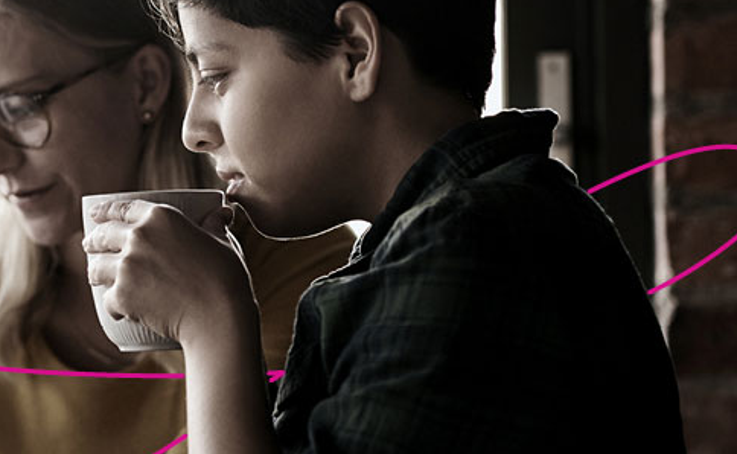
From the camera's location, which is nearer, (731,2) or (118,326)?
(118,326)

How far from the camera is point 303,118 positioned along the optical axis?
97 cm

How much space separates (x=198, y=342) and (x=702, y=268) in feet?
2.79

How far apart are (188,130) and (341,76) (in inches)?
4.7

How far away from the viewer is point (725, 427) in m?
1.61

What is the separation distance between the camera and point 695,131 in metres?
1.63

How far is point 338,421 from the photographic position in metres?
0.81

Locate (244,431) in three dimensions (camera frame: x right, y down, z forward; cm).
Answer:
(-7, 11, 84)

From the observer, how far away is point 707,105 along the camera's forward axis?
163 cm

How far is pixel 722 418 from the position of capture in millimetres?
1614

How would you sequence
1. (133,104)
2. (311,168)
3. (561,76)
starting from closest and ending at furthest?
(311,168) → (133,104) → (561,76)

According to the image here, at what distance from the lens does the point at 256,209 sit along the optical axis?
3.32ft

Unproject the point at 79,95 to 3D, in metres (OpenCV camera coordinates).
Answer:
(-0.28, -0.13, 1.49)

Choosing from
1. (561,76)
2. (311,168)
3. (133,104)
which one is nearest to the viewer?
(311,168)

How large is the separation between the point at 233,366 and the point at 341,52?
22cm

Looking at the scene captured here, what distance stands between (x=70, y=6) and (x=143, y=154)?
6.5 inches

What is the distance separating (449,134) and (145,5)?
66cm

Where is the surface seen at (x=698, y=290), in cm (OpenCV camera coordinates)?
(34, 7, 161)

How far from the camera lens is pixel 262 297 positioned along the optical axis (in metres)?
1.44

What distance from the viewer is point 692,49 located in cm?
163

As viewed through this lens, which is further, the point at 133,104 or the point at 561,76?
the point at 561,76

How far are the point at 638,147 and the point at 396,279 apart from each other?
1.00m
